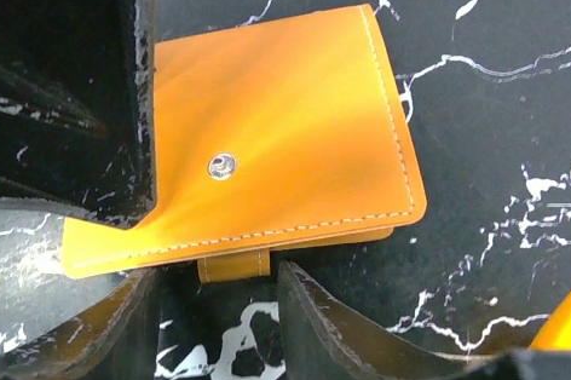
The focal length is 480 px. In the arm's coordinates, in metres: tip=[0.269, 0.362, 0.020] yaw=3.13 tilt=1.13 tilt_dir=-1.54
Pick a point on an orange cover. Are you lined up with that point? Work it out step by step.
Orange cover: at (295, 95)
Where the gripper would land if it went straight down: (220, 276)
Gap right in the image ≈ 0.024 m
Gap up in the image ≈ 0.050 m
Image right, in the arm's axes = (cos(yaw), sin(yaw)) = (cos(3.13), sin(3.13)) = (-1.000, 0.012)
Image up, in the arm's axes = (-sin(yaw), cos(yaw)) = (-0.012, -1.000)
Move = gap right × image right + gap up × image up = 0.024 × (-1.000, 0.012) + 0.050 × (-0.012, -1.000) = (-0.025, -0.050) m
Goal = tip + move = (0.269, 0.362) + (-0.025, -0.050) = (0.244, 0.312) m
Distance to move = √((-0.025)² + (-0.050)²) = 0.056 m
Lined up (within 0.02 m)? 0.056 ≥ 0.02, so no
